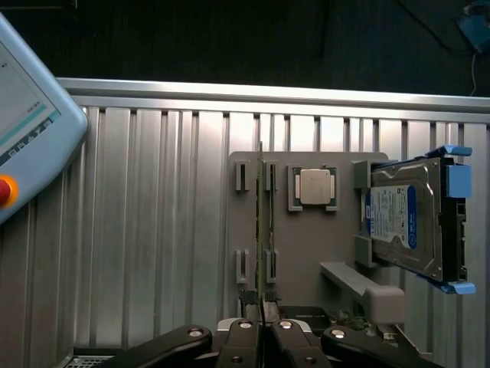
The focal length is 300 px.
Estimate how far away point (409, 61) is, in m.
1.30
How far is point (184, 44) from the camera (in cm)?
124.1
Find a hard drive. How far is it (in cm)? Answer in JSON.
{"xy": [414, 220], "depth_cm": 27.2}
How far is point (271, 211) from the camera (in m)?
0.37
